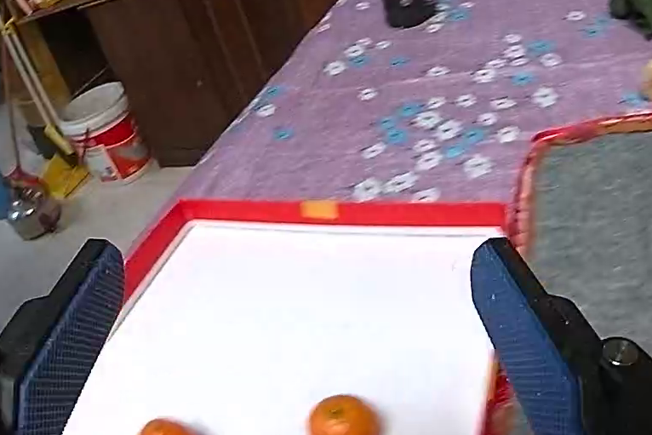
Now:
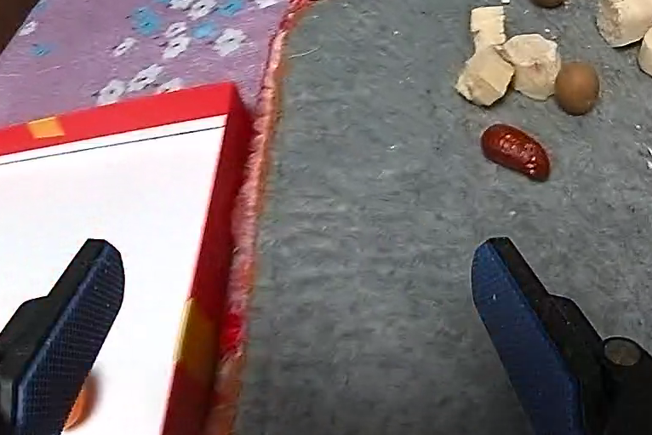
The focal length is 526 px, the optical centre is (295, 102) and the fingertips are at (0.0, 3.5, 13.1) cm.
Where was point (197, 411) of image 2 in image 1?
out of view
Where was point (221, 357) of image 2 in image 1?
[494, 406]
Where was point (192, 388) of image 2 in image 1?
[482, 429]
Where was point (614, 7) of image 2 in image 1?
out of view
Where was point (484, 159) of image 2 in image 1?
out of view
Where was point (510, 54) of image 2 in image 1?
out of view
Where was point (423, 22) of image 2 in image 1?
[637, 176]
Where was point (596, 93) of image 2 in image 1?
out of view
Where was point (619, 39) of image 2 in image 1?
out of view
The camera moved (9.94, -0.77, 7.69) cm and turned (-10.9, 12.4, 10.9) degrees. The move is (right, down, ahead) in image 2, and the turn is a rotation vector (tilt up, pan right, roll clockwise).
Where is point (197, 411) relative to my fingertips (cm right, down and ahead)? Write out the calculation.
Match in image 1: out of view, so can't triangulate
Depth: about 16.2 cm
Right of the camera: about -3.5 cm
Down from the camera: about 11.0 cm
Offset = (right, down, depth) - fingertips = (-3.5, 11.0, 16.2) - (0.0, 3.5, 13.1) = (-3.5, 7.5, 3.1) cm
Between the fingers? no
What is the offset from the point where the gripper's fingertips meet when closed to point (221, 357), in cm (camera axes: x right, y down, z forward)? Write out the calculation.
Match in image 1: (494, 406)
Lens distortion: too large to triangulate
Depth: about 18.4 cm
Right of the camera: about -2.8 cm
Down from the camera: about 9.8 cm
Offset = (right, down, depth) - fingertips = (-2.8, 9.8, 18.4) - (0.0, 3.5, 13.1) = (-2.8, 6.3, 5.3) cm
Between the fingers? no
